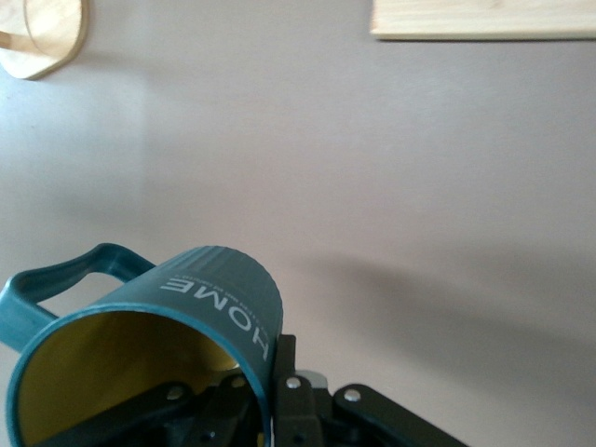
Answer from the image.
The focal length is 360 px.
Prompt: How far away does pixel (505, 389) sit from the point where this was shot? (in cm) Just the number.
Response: 33.4

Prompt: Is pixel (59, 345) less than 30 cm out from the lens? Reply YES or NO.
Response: YES

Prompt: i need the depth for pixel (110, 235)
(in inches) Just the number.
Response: 21.6

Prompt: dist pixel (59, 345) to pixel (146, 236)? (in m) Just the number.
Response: 0.409

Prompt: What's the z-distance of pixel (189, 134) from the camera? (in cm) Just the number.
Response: 45.0

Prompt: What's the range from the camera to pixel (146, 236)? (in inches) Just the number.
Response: 20.2

